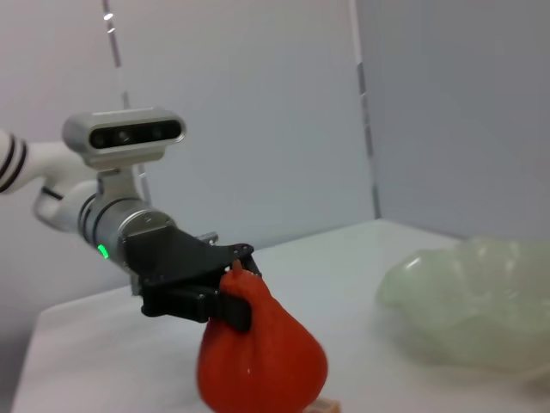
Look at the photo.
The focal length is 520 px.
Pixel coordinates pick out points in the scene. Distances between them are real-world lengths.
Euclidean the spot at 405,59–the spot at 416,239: 0.277 m.
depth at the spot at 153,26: 0.809 m.
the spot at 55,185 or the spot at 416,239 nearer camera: The spot at 55,185.
